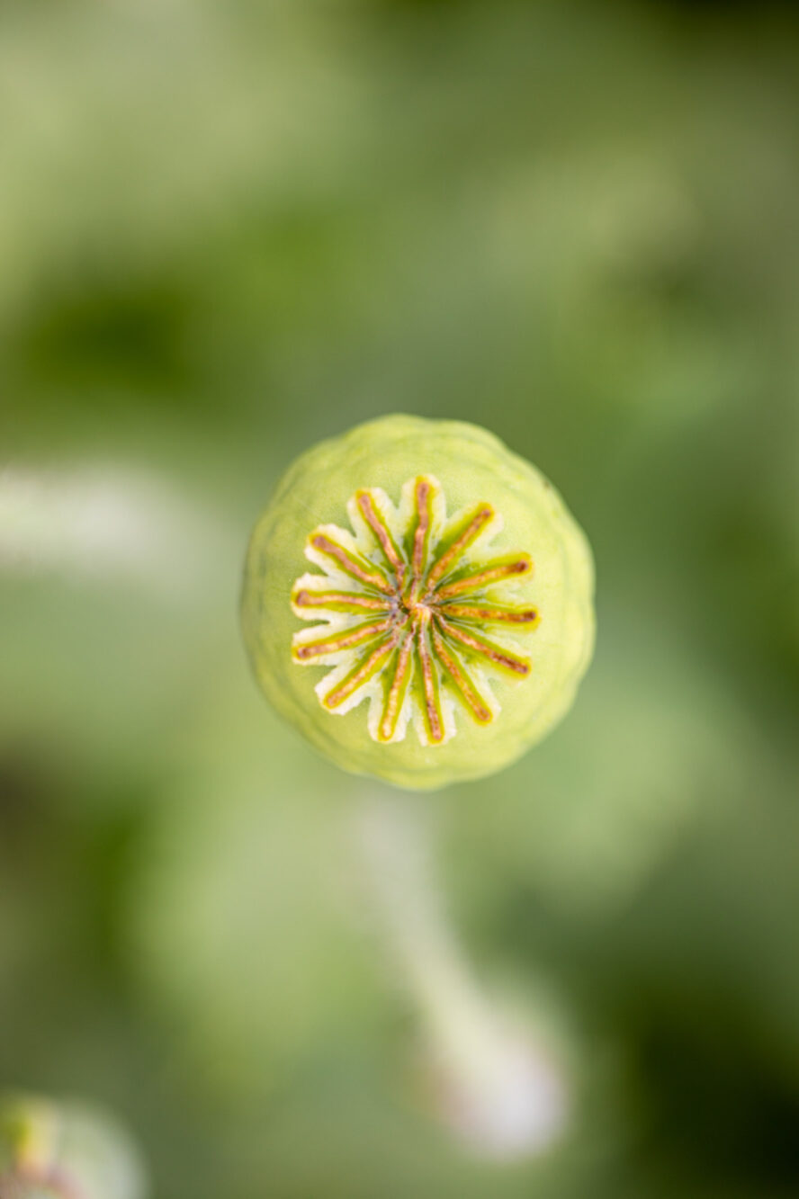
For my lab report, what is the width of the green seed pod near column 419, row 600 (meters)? 0.035
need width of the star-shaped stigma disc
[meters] 0.025
